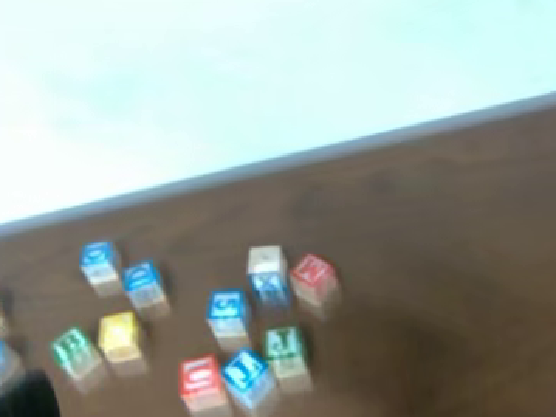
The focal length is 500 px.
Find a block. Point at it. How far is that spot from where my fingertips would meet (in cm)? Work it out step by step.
Where the fingertips would meet: pixel (296, 405), depth ≈ 9.5 cm
Block: pixel (101, 256), depth ≈ 50.1 cm
Ahead = object depth − fingertip depth = 50.1 − 9.5 = 40.6 cm
Right of the fingertips ≈ -19.5 cm
Down from the fingertips ≈ 0.1 cm
Straight-line distance = √(ahead² + right² + down²) = √(40.6² + (-19.5)² + 0.1²) = 45.0 cm
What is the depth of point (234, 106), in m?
0.551
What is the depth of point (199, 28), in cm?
48.3
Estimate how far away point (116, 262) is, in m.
0.513
